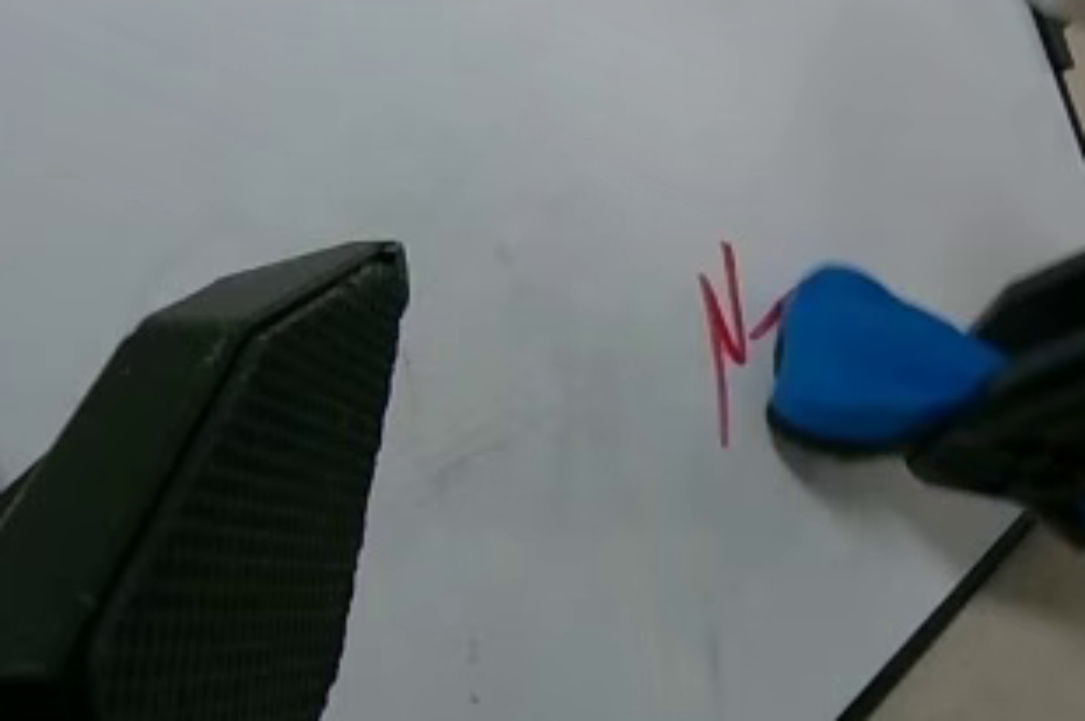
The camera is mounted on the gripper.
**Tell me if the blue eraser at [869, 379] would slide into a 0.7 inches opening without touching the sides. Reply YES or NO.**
NO

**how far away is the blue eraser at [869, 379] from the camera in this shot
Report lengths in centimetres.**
24.2

